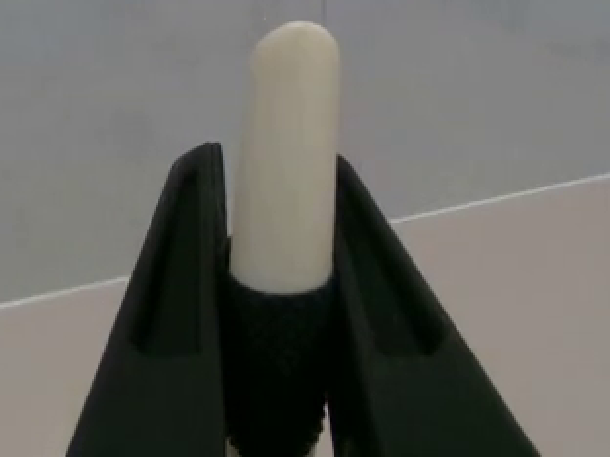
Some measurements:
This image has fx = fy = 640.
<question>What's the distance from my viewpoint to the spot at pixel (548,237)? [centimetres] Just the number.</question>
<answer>66.3</answer>
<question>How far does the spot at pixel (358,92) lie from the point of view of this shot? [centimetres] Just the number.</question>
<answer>58.1</answer>
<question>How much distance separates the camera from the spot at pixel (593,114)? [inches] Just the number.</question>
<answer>28.6</answer>
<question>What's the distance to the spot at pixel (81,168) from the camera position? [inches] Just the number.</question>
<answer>19.8</answer>
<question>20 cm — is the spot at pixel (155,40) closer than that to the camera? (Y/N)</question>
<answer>N.</answer>
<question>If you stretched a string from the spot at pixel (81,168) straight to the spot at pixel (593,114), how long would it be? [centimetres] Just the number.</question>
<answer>54.8</answer>
